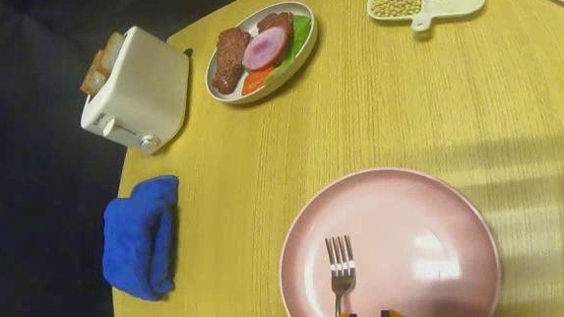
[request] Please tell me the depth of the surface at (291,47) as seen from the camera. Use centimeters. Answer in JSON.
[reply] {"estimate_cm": 42.3}
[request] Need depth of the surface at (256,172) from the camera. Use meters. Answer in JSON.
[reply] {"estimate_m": 0.391}
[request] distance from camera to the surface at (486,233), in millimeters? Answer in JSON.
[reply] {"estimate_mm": 196}
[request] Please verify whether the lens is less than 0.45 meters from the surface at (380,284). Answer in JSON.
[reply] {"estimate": true}
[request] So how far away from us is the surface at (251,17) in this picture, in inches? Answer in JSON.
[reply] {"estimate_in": 20.1}
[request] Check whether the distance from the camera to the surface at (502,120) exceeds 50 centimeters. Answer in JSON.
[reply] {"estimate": false}
